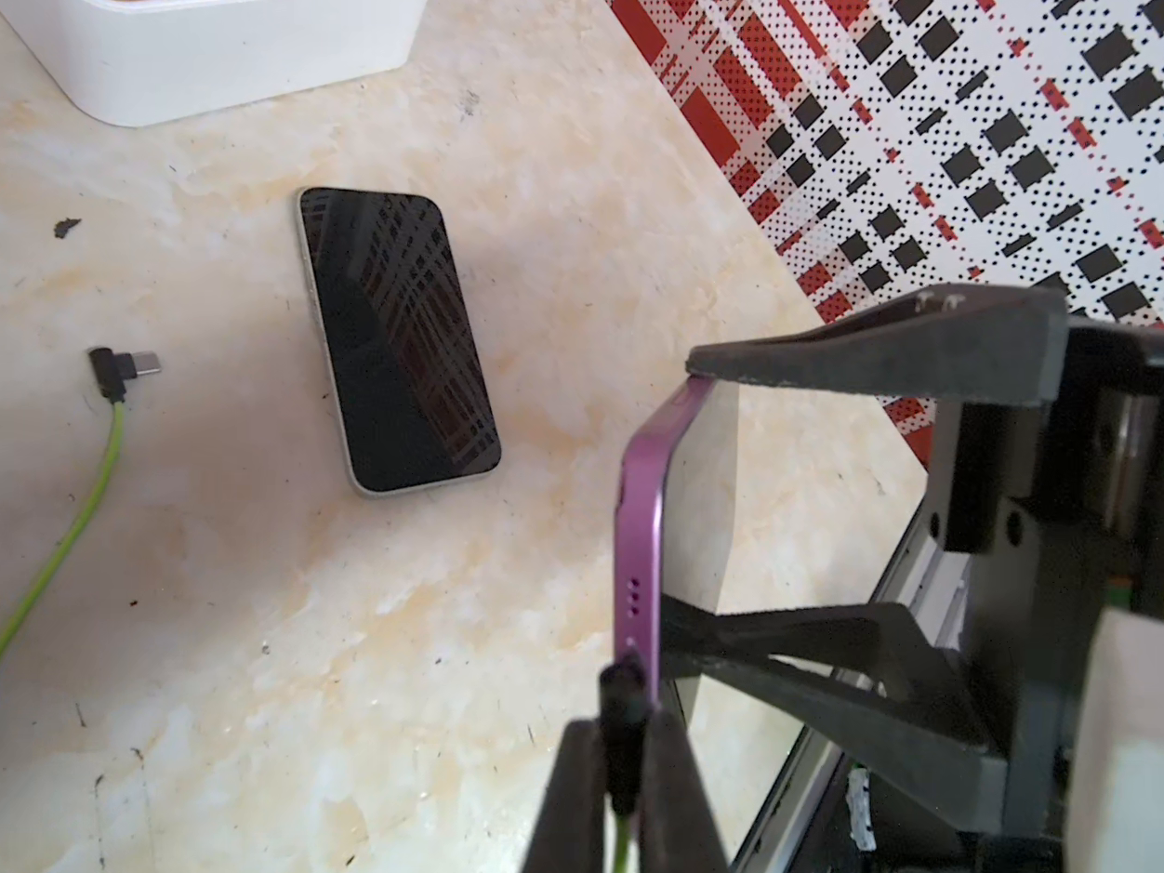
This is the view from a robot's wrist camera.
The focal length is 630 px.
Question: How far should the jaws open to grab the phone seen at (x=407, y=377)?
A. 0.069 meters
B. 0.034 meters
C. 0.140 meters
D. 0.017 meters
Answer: A.

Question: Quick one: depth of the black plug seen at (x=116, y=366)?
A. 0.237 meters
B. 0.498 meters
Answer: A.

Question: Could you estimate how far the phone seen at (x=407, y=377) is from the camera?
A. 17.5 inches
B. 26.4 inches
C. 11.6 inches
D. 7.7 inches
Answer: C.

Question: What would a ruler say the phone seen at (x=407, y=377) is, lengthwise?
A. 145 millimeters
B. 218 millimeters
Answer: A.

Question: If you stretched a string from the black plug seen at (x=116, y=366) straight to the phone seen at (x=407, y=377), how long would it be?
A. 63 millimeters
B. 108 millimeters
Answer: B.

